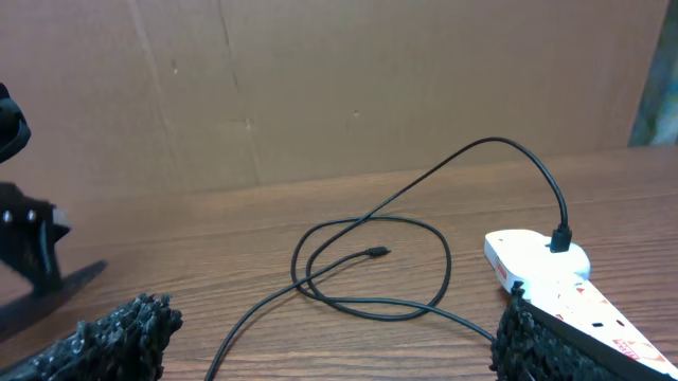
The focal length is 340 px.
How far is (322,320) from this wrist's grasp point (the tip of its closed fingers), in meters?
0.255

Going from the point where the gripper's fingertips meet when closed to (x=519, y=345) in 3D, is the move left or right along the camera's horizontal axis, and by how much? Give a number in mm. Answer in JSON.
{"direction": "right", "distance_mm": 46}

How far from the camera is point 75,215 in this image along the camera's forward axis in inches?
24.83

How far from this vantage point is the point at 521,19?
520 millimetres

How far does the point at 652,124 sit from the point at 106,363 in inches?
31.02

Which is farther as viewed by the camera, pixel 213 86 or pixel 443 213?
pixel 213 86

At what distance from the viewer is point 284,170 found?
0.637 meters

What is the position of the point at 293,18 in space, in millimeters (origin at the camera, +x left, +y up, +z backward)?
(64, 265, -530)

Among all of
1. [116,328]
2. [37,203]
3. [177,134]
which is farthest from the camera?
[177,134]

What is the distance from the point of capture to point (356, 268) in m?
0.395

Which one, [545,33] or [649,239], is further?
[545,33]

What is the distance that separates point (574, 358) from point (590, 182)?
550 mm

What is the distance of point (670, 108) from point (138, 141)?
3.009 ft

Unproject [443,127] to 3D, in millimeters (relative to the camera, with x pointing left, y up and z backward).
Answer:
(-186, 106, -593)

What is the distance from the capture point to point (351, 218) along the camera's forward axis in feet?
1.617

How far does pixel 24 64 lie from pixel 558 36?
2.851 ft

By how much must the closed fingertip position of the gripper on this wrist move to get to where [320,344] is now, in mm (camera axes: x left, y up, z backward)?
(13, -105, -213)

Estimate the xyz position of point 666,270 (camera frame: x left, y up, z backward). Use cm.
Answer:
(-32.4, -8.0, -33.4)

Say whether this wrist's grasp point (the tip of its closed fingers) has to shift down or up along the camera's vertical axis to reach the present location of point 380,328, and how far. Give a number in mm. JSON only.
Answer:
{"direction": "down", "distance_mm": 93}

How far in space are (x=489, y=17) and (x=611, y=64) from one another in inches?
8.46

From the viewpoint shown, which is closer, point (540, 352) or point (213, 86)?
point (540, 352)

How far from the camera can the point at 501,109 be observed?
577 millimetres

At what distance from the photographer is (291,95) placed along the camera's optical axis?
0.580 metres

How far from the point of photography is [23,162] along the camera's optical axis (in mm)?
649

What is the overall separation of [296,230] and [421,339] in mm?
240

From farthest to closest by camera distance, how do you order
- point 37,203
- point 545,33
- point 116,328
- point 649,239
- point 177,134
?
point 177,134
point 545,33
point 649,239
point 37,203
point 116,328

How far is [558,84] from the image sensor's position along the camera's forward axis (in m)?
0.557
